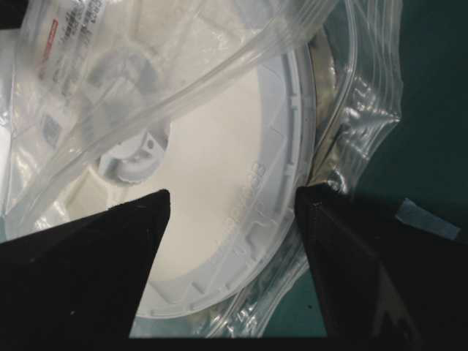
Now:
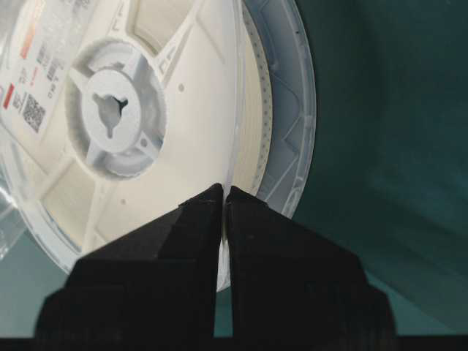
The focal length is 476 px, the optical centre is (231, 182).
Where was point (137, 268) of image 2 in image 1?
on the gripper
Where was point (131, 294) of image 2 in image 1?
on the gripper
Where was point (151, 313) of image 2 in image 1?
on the gripper
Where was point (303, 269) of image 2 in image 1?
on the gripper
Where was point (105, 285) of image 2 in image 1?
on the gripper
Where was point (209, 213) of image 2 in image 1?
on the gripper
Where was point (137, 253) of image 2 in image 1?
on the gripper
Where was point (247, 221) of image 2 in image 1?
on the gripper
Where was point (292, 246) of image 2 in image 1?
on the gripper
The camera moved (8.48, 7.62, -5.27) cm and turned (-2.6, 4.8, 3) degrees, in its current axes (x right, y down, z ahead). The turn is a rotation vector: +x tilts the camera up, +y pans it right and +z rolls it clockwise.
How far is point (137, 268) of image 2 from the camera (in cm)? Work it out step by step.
Match in image 1: it moves with the camera, so can't triangulate
Estimated depth ≈ 8.4 cm
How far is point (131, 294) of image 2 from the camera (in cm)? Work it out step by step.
Match in image 1: it moves with the camera, so can't triangulate
Estimated depth ≈ 7.9 cm
